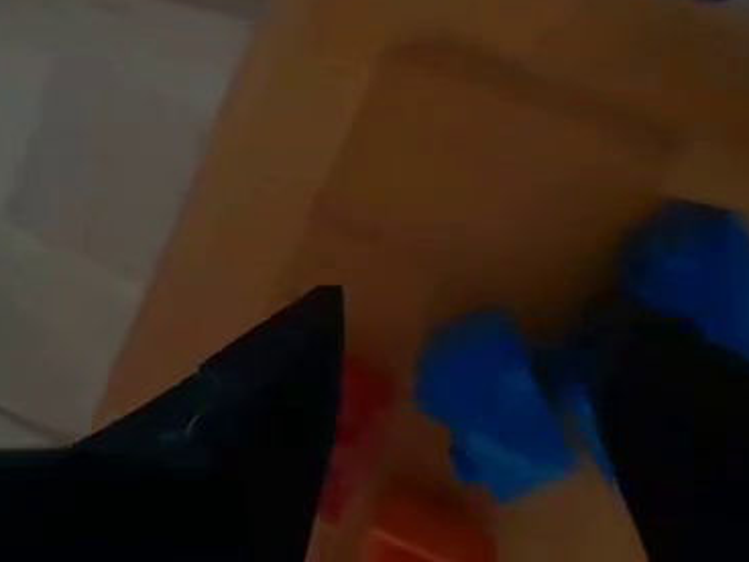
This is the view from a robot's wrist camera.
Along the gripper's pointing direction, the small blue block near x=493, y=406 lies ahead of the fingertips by 1.6cm.
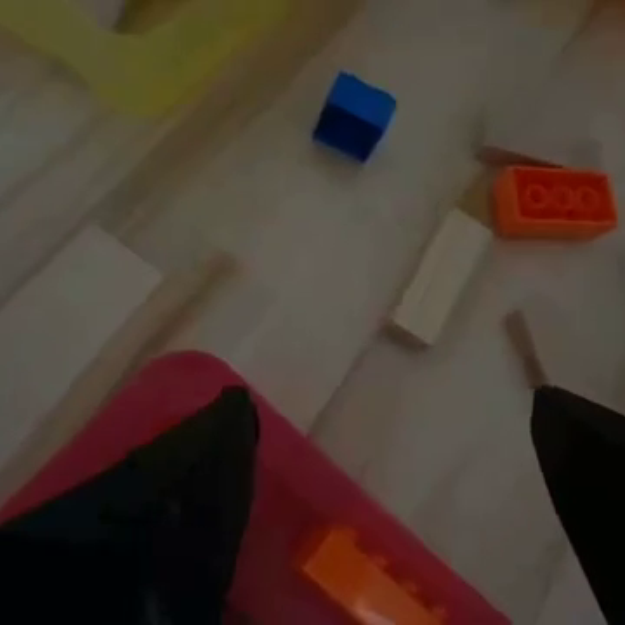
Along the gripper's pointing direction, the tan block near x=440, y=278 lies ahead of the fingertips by 17.2cm.
